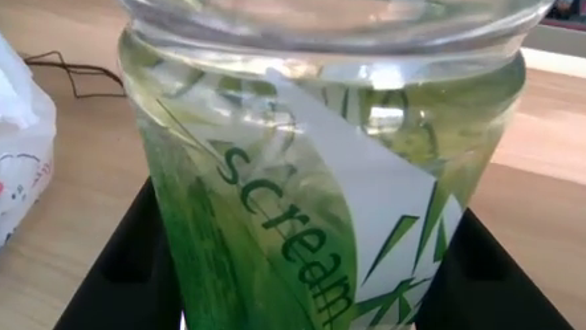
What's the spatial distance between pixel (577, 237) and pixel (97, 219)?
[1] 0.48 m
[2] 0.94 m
[1]
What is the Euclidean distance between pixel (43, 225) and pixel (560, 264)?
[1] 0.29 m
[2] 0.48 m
[2]
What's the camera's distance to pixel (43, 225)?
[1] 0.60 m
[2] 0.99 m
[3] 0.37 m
[3]
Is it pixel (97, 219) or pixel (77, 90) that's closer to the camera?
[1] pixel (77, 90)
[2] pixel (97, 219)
[2]
